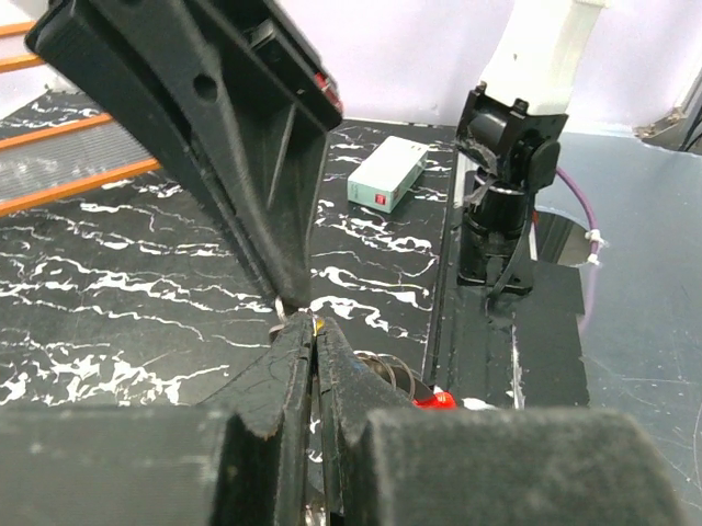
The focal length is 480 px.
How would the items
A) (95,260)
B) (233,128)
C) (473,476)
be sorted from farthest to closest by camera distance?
(95,260) → (233,128) → (473,476)

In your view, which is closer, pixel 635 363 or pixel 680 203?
pixel 635 363

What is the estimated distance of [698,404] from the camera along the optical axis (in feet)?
1.230

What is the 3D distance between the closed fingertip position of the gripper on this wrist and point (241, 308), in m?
0.301

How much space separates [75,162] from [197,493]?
69.9 cm

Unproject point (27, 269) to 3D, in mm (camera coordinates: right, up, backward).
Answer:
(-335, -6, -467)

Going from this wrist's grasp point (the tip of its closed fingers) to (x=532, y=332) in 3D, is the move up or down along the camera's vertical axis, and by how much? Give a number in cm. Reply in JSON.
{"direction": "down", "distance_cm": 4.1}

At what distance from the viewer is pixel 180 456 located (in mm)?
30

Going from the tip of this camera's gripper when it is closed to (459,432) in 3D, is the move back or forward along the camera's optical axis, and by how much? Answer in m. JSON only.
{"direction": "back", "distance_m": 0.116}

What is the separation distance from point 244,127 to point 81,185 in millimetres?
462

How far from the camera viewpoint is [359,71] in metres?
0.730

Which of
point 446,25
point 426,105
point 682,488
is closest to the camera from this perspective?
point 682,488

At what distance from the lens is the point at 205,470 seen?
0.030 meters

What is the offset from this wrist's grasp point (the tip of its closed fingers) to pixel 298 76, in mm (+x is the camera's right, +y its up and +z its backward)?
(-9, 92, -35)

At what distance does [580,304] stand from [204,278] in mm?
358

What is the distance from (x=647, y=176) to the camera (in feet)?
2.020

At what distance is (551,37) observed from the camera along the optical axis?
381mm

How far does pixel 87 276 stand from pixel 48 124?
0.400 metres

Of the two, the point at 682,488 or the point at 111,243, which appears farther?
the point at 111,243

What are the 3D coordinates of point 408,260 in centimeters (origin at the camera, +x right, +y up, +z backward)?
(5.8, 0.3, -49.0)

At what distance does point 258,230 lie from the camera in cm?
16.2

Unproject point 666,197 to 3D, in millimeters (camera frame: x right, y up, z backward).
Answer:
(374, 78, -583)

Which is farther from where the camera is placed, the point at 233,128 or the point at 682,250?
the point at 682,250

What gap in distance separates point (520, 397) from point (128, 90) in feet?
1.118

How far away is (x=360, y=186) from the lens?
0.543m

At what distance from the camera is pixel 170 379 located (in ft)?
1.232

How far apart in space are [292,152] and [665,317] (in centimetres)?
40.5
